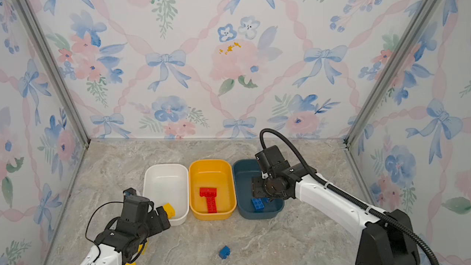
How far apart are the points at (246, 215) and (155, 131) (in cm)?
55.9
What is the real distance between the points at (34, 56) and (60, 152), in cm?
34.7
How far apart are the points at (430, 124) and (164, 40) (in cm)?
87.4
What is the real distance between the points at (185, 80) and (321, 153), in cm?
65.3
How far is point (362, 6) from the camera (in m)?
0.848
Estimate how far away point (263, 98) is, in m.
1.105
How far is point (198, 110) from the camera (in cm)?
115.6
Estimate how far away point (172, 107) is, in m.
1.140
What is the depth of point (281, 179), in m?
0.655
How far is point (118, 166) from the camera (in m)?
1.140
